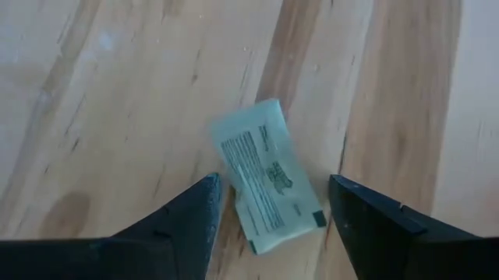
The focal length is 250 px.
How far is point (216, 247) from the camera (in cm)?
10.6
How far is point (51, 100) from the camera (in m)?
0.114
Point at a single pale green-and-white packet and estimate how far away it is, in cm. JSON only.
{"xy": [267, 175], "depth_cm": 10.7}
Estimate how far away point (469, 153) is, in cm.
11.5
